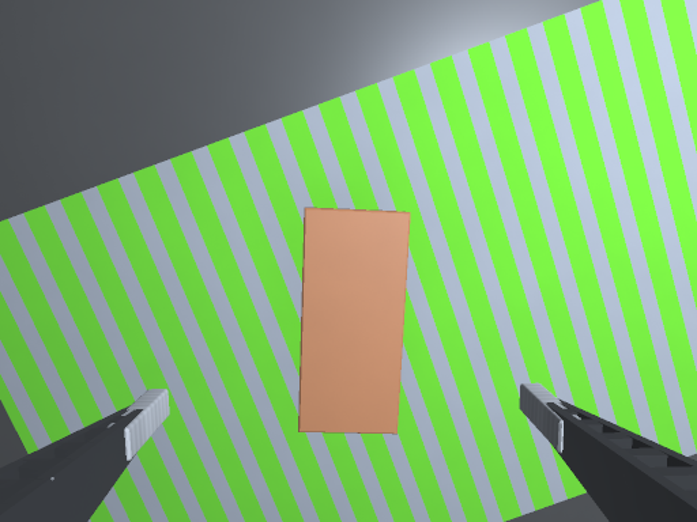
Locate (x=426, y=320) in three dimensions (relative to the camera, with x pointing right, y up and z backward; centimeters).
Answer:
(5.4, -4.1, -28.8)

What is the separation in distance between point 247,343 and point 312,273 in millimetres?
100

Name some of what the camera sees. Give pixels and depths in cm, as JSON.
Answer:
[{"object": "block", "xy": [351, 320], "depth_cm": 21.9}]

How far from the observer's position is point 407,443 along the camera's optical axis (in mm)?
300

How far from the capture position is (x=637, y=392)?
0.301 metres

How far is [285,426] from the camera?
29.5 cm

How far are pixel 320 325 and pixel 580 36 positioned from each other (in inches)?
9.74

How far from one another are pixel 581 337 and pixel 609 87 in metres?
0.170

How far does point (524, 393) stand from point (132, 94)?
27.6 cm

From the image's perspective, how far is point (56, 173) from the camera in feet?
0.877

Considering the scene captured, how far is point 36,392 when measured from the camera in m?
0.285

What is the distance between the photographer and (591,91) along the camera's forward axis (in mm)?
272

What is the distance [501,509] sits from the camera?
0.309m

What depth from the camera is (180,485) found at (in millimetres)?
298

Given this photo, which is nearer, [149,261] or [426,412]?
[149,261]

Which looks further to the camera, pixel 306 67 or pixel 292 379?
pixel 292 379

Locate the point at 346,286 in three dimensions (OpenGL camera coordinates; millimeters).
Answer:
(-1, -13, -217)
